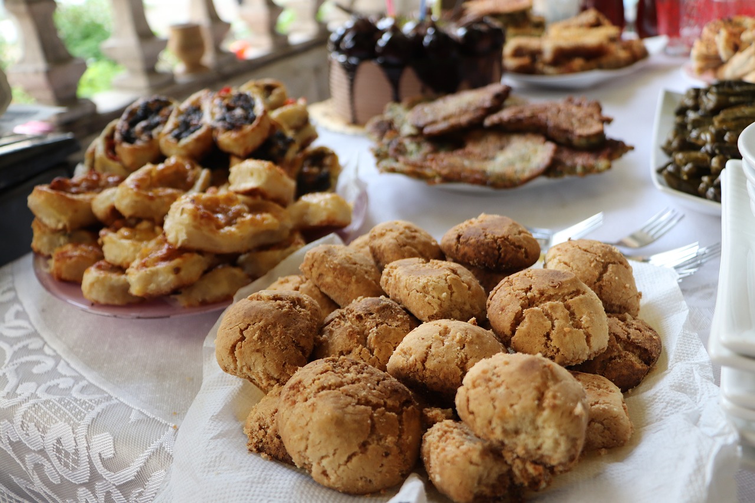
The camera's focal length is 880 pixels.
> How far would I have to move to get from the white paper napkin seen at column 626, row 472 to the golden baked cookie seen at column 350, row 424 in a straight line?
Close to 151mm.
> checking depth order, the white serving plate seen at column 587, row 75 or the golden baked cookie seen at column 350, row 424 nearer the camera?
That would be the golden baked cookie.
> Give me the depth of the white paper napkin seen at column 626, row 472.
473mm, roughly.
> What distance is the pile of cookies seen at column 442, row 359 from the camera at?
It's about 501mm away.
